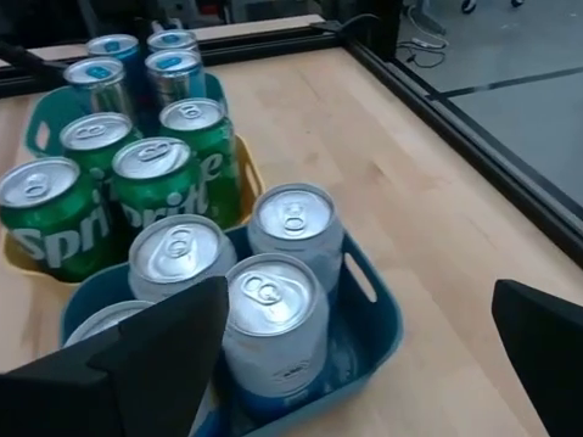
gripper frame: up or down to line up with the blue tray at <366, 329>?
Down.
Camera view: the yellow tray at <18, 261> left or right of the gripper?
Left.
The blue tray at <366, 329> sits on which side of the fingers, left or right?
Right.
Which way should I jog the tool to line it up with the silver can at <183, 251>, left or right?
Left.
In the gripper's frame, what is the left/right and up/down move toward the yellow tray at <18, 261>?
23.1 cm to the left, 7.1 cm down.
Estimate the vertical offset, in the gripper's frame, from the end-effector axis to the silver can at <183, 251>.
4.3 cm down.
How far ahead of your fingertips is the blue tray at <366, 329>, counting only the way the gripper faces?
Approximately 16.0 cm.
